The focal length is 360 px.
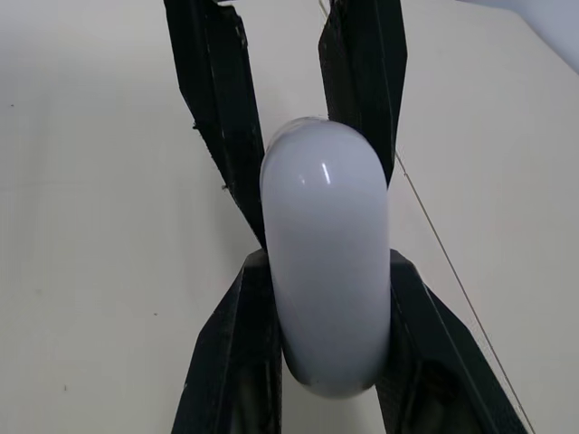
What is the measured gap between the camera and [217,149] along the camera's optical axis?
2.86 inches

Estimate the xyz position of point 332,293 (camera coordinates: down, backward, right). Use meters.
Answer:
(0.013, -0.061, 0.007)

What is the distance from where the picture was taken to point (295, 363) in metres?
0.066

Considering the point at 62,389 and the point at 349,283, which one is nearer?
the point at 349,283

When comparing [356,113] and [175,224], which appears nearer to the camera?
[356,113]

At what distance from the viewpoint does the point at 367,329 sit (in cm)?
6.3

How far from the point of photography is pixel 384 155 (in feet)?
0.249

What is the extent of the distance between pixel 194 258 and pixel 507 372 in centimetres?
20.1

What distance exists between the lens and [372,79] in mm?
76

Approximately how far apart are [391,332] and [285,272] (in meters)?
0.024

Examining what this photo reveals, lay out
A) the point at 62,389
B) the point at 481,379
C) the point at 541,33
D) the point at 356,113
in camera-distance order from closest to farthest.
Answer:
the point at 481,379 → the point at 356,113 → the point at 62,389 → the point at 541,33

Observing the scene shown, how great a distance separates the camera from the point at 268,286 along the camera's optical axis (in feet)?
0.226

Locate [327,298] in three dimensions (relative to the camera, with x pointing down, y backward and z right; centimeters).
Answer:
(1.4, -6.1, 0.6)

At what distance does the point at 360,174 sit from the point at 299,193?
11mm

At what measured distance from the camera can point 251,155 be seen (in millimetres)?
74

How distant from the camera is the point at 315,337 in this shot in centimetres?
6.3

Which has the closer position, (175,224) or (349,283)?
(349,283)

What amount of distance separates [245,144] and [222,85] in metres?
0.013

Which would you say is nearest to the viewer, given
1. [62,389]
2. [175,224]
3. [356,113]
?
[356,113]

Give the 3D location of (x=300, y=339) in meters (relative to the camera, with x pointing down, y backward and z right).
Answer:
(0.022, -0.064, 0.002)

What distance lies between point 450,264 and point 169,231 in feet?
0.633

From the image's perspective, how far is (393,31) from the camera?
76 mm
